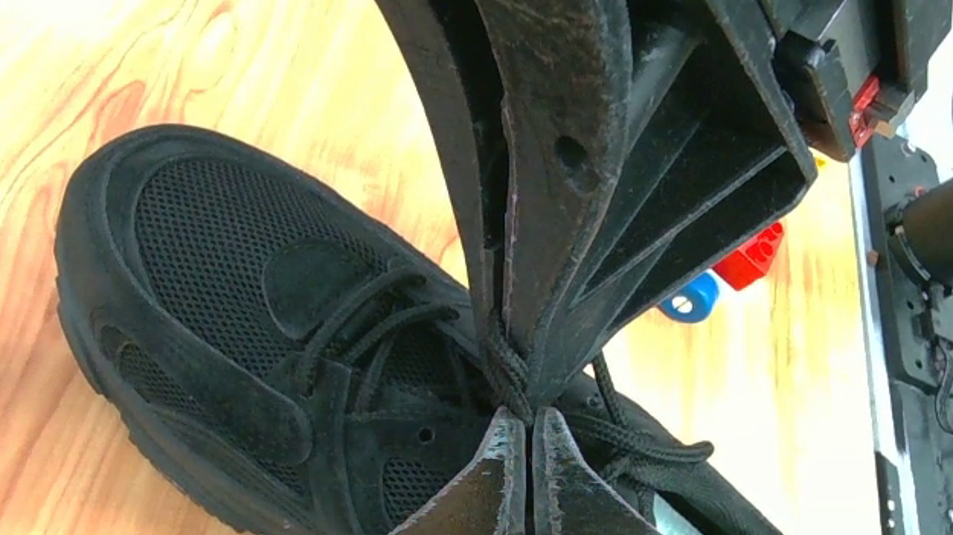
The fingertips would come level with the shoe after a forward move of 1 in.
